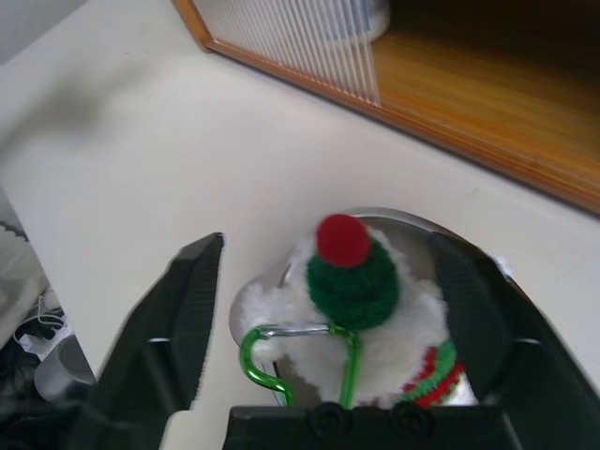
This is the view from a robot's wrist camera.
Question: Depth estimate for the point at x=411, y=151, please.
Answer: about 26.6 centimetres

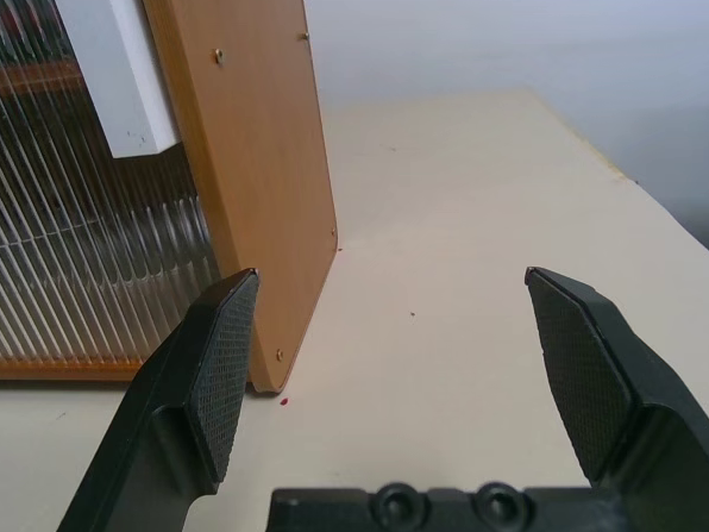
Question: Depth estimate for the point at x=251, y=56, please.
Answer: about 20.1 centimetres

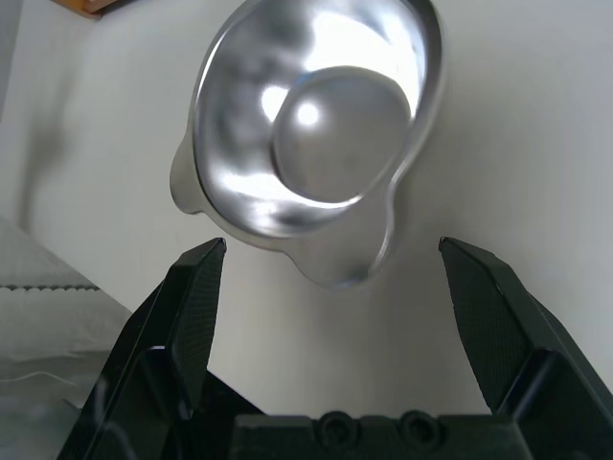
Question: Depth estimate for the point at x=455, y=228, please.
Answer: about 14.5 centimetres

